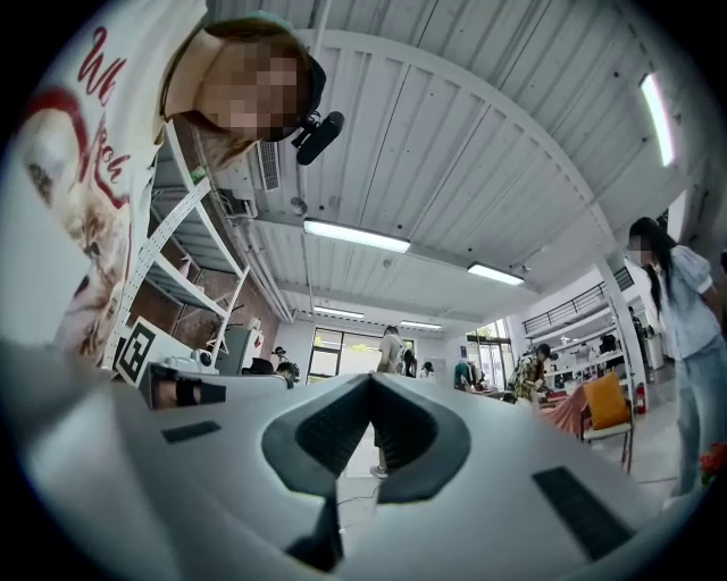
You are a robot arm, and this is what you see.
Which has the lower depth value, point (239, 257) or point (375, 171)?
point (375, 171)
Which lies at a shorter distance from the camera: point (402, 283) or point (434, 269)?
point (434, 269)
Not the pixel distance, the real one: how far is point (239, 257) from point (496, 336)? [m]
9.29 m
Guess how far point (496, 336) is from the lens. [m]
6.49 m
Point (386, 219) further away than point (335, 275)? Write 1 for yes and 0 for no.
0
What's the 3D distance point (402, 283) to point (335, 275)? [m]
1.34 m
